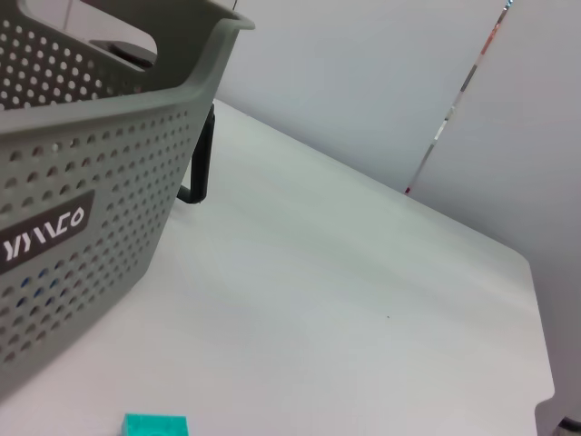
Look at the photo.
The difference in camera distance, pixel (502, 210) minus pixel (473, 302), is 10.5 inches.
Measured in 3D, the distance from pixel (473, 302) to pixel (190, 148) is 15.4 inches.
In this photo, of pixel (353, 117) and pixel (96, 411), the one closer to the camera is pixel (96, 411).
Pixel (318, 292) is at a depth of 18.9 inches.
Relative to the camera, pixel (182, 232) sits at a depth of 18.9 inches.
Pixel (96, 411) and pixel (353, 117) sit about 27.2 inches from each other.
